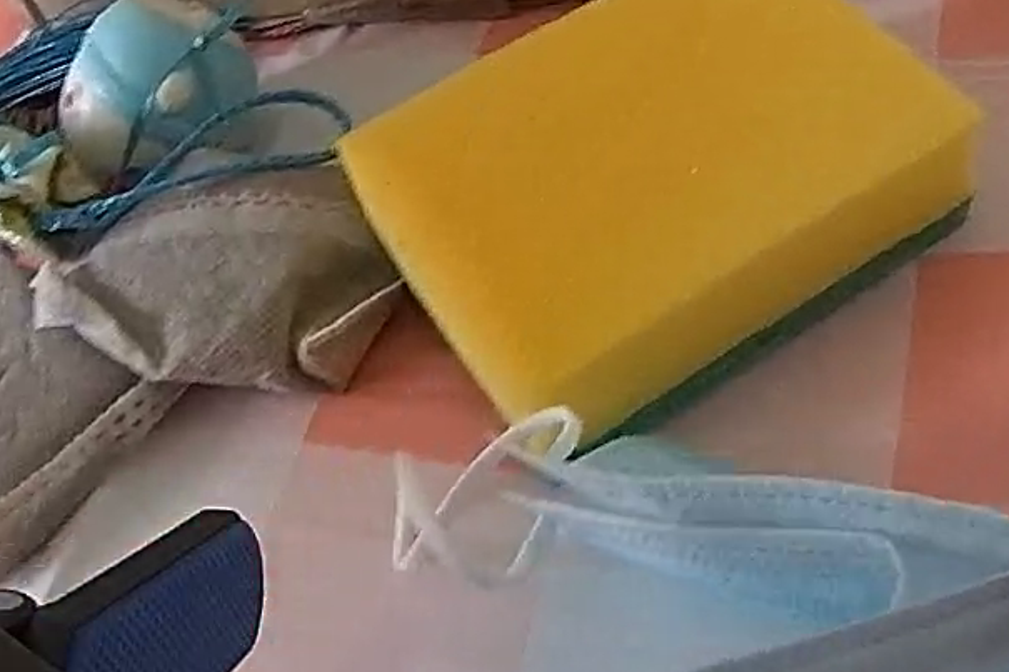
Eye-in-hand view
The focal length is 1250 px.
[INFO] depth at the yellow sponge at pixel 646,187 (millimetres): 212
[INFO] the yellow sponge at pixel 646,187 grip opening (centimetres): 9.8
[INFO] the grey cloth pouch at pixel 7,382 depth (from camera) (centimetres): 23.2
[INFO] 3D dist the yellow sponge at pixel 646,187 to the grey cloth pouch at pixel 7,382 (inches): 5.5
